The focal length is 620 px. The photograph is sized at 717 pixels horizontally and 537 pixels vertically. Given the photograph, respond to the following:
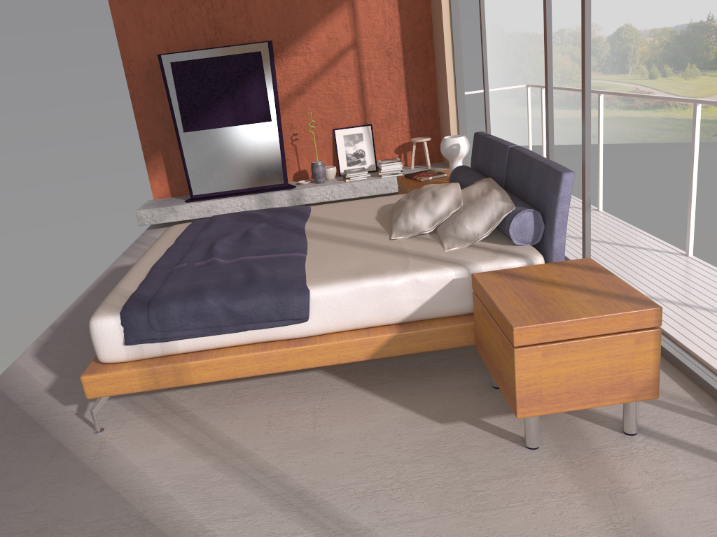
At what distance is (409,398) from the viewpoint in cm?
296

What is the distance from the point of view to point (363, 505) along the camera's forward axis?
2297 mm

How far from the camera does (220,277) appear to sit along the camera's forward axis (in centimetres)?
315

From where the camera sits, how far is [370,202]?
4501 mm

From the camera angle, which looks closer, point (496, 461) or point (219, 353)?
point (496, 461)

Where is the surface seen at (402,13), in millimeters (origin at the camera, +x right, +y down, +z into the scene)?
(489, -2854, 6943)

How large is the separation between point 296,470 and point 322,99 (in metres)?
5.40

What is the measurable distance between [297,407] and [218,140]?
4.49m

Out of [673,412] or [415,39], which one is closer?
[673,412]

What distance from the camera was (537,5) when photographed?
21.9m

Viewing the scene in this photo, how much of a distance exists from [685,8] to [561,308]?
69.5 feet

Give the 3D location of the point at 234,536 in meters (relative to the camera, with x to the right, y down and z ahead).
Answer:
(-0.44, 0.96, 2.22)

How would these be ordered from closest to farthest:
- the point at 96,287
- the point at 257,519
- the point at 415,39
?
the point at 257,519, the point at 96,287, the point at 415,39

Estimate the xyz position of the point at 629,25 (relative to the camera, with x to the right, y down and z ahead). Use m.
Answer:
(8.93, -8.03, 20.49)

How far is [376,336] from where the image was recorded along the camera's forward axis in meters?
2.96

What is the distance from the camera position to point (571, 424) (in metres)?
2.62

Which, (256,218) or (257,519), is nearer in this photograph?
(257,519)

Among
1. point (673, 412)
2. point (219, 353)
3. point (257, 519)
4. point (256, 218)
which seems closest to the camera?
point (257, 519)

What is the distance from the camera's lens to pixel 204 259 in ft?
11.4

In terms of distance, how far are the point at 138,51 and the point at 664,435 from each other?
6.49 m

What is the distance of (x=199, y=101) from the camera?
6675mm

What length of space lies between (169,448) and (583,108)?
9.61ft

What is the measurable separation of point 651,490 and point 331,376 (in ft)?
5.28
